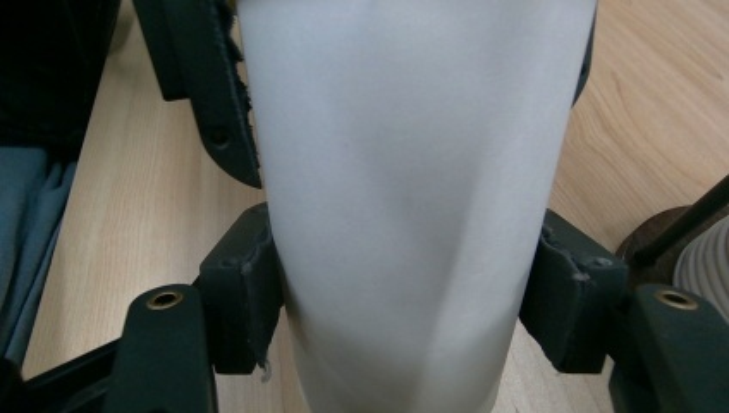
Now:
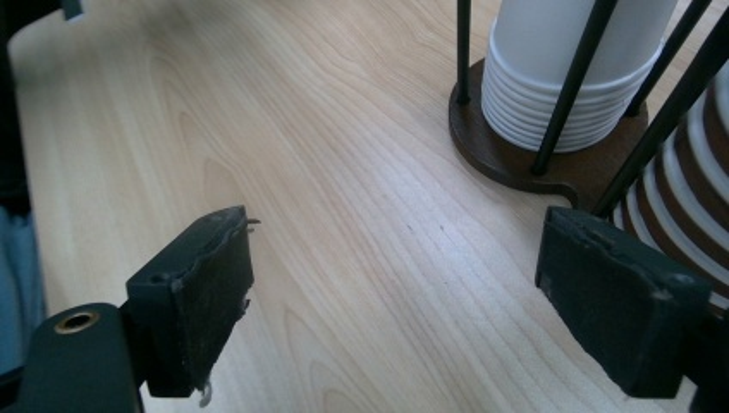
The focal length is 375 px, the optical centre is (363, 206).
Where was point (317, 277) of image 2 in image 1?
out of view
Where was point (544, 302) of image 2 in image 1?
out of view
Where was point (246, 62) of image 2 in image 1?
hidden
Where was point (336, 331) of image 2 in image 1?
out of view
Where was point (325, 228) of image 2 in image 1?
hidden
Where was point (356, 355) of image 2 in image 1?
out of view
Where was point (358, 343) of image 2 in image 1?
out of view
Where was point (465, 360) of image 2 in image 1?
out of view
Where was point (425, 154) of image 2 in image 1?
hidden
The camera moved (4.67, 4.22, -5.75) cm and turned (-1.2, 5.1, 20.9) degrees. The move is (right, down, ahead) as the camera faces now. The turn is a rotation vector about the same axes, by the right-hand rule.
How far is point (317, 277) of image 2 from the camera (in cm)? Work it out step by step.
Same point in image 1: out of view, so can't triangulate
Estimated depth ≈ 20.6 cm
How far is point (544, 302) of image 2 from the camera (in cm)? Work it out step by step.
Same point in image 1: out of view, so can't triangulate
Estimated depth ≈ 17.9 cm
